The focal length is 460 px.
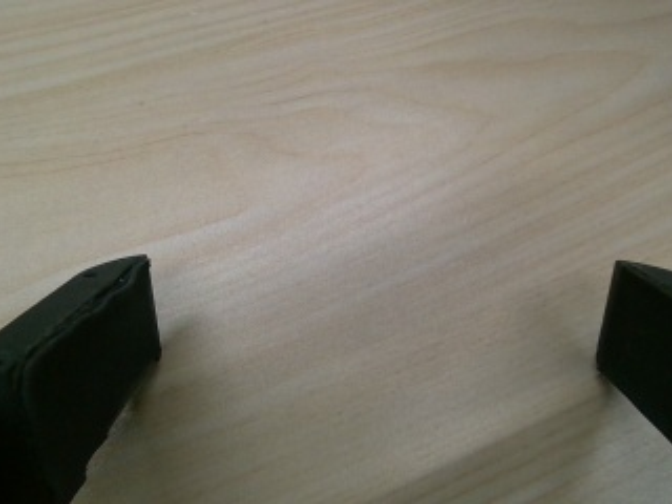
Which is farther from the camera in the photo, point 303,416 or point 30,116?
point 30,116

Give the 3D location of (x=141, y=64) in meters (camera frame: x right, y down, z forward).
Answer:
(-0.058, -0.056, 0.135)

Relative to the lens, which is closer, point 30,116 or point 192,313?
point 192,313

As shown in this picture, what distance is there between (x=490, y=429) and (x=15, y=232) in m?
0.118

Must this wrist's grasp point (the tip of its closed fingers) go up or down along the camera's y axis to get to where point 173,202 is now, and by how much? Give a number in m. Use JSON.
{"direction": "up", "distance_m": 0.020}

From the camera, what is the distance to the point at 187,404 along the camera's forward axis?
0.309 ft

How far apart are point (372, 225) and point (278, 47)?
6.7 centimetres

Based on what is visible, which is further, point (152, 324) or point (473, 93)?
point (473, 93)

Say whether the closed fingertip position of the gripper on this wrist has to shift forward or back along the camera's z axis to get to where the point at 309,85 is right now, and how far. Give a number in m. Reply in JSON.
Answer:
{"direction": "forward", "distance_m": 0.018}

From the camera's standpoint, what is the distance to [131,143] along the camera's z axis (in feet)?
0.400

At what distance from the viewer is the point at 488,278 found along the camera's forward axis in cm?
10.7

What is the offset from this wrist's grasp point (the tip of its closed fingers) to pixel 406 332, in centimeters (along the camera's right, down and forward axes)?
(0.6, 1.0, -1.2)

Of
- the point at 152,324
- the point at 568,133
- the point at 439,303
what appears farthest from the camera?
the point at 568,133

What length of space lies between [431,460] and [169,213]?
82mm

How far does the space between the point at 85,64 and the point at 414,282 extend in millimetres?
115

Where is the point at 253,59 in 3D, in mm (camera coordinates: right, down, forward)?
(-25, -57, 136)

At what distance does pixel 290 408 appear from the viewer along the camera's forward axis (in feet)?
0.309

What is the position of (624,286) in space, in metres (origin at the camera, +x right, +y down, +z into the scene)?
(0.050, 0.006, 0.078)

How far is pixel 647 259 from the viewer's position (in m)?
0.109

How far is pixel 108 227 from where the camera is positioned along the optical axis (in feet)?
0.364

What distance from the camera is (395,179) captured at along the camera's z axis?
0.118 metres

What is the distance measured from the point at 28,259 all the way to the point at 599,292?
134 millimetres

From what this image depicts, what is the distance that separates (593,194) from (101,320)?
11.5cm

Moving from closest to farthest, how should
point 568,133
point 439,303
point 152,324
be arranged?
point 152,324 < point 439,303 < point 568,133

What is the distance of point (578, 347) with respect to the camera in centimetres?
10.0

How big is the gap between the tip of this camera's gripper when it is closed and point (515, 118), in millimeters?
62

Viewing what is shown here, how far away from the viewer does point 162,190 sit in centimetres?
11.6
